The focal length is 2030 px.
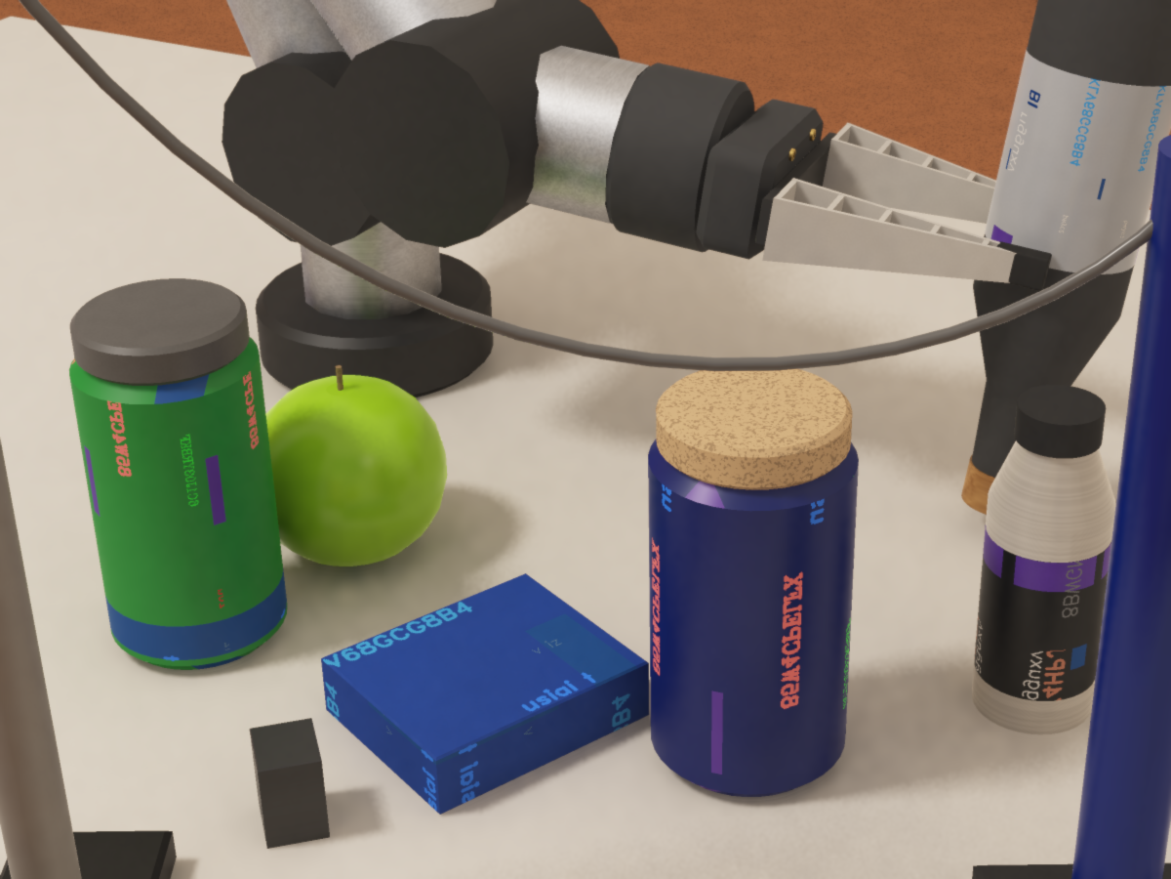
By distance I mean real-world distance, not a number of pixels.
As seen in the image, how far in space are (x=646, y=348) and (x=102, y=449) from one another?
0.356m

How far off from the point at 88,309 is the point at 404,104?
0.164 m

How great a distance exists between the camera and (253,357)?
0.756 metres

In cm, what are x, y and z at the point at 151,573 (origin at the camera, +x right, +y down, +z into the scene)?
(-16.3, 5.0, 76.3)

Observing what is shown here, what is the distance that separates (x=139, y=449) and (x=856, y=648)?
0.932 ft

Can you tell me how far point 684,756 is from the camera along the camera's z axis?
2.331ft

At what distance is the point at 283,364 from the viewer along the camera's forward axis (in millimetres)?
988

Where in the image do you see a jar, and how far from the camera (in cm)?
[750, 578], 66.4 cm

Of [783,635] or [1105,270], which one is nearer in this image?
[1105,270]

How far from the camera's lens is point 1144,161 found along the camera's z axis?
77.2cm

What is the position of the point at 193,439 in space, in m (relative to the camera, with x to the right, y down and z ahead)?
(-0.142, 0.000, 0.738)

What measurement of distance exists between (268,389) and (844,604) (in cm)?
40.1

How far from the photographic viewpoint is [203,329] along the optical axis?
73.5 centimetres

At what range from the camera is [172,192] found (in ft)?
4.035

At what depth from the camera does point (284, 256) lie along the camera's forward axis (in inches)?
44.94

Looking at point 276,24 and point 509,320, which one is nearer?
point 276,24

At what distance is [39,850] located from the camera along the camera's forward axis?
611 millimetres

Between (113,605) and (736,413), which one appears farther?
(113,605)
